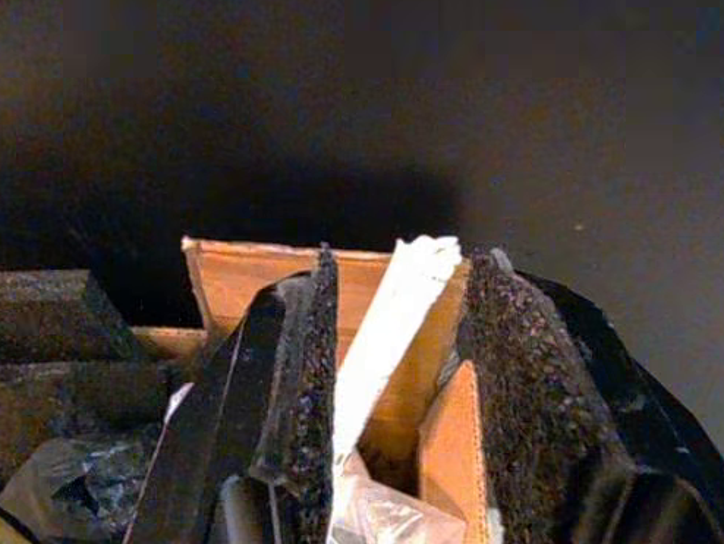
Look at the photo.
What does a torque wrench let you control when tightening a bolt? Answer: How tightly it is turned
Find the distance between pixel (531, 301) and the camera. [cm] Answer: 8.1 cm
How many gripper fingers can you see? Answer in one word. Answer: Two
From the camera's point of view, is pixel (529, 345) or pixel (40, 298) farther away? Answer: Pixel (40, 298)
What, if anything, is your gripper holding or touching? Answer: A long white strip-like object is between the fingers and seems to be touching the left one.
Work out how far pixel (469, 40) is from the camera's viewpoint. [cm] Answer: 24.6 cm
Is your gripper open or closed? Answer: It is partly open, with a gap between its two fingers.
From the camera's viewpoint, is pixel (543, 478) closer in than the white strip at (389, 308)? True or false? Answer: True
